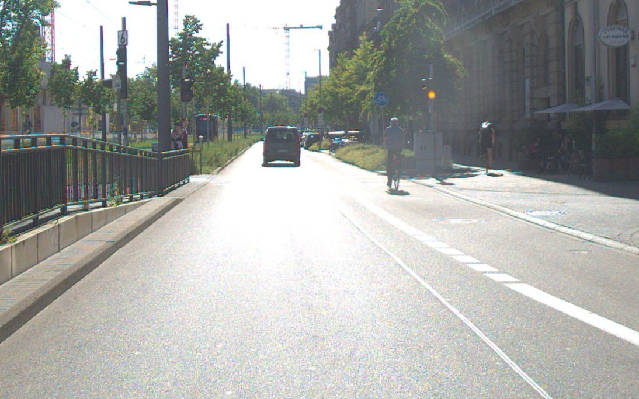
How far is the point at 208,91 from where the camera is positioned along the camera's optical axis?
50.0 metres

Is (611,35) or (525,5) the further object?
(525,5)

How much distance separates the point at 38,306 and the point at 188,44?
32.8 metres

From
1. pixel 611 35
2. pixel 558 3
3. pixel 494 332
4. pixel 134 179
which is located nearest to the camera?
pixel 494 332

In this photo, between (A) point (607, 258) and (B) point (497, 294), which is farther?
(A) point (607, 258)

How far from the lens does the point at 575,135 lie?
29964 mm

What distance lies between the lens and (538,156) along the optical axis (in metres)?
31.6

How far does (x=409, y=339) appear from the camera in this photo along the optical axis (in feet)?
23.2

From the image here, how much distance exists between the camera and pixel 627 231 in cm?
1406

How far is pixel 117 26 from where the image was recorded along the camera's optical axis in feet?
84.3

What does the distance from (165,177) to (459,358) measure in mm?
16183

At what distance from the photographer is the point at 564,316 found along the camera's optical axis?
319 inches

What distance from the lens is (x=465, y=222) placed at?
51.1 feet

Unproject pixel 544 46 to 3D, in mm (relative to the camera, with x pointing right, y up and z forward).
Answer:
(8918, 5772, 37265)

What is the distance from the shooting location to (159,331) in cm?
728

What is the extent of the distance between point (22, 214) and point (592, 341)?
567cm

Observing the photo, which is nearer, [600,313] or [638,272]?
[600,313]

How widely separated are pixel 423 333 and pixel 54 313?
9.87ft

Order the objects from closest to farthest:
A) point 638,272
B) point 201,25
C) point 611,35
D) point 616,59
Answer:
1. point 638,272
2. point 611,35
3. point 616,59
4. point 201,25

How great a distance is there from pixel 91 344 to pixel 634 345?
12.9 feet

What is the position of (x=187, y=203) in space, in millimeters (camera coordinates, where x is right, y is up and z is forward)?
(-2739, -70, 19497)

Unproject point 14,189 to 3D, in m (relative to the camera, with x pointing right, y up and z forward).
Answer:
(-3.04, 0.10, 9.33)

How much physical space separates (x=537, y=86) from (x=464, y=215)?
22.2 meters
